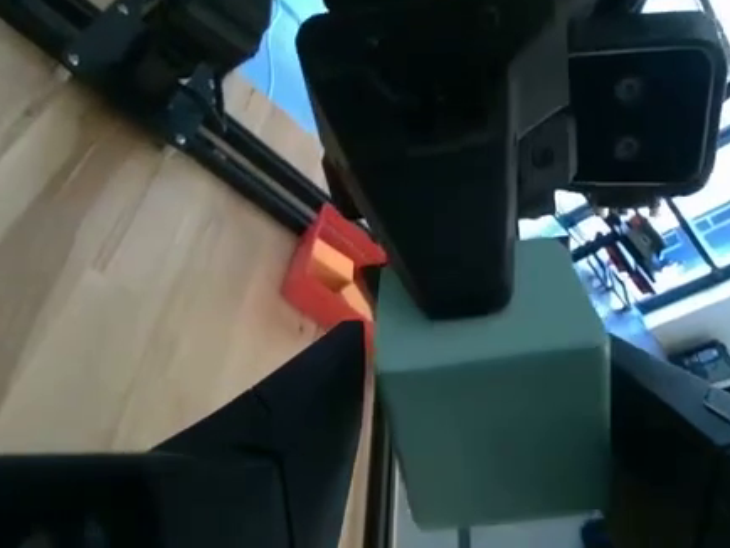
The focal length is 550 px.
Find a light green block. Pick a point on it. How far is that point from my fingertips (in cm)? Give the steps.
Where the fingertips would meet: at (469, 341), depth ≈ 10.9 cm
Light green block: at (491, 380), depth ≈ 7.7 cm
Ahead = object depth - fingertip depth = 7.7 - 10.9 = -3.2 cm
Right of the fingertips ≈ 0.0 cm
Down from the fingertips ≈ 0.0 cm
Total distance = sqrt(ahead^2 + right^2 + down^2) = sqrt((-3.2)^2 + 0.0^2 + 0.0^2) = 3.2 cm
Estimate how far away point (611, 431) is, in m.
0.082
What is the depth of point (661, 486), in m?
0.070
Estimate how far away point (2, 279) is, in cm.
36.8
